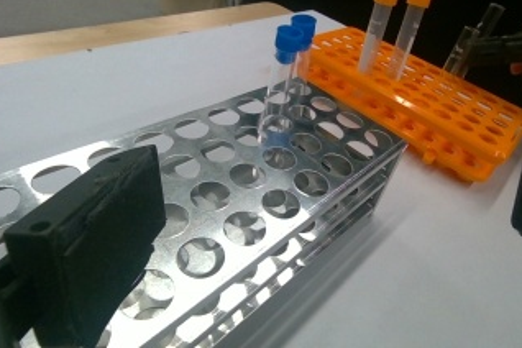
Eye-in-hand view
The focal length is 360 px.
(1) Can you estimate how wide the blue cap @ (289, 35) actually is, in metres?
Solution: Around 0.016 m, I'd say.
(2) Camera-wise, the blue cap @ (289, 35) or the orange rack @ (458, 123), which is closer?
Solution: Pretty sure it's the blue cap.
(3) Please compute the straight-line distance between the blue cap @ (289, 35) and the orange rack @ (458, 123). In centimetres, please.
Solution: approx 19.9 cm
